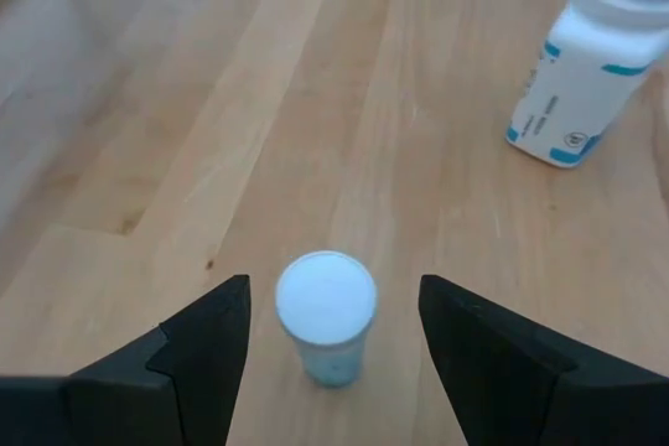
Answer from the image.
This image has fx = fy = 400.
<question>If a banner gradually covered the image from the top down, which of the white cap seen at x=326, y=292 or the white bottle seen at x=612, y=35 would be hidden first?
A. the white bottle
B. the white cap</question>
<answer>A</answer>
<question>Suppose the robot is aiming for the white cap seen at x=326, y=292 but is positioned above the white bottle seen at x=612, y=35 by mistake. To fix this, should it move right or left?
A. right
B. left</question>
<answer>B</answer>
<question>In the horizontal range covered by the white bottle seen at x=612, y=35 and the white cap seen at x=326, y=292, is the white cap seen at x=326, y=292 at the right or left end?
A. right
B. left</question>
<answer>B</answer>
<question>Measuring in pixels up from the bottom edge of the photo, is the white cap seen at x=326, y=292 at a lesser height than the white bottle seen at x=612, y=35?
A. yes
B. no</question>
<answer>A</answer>
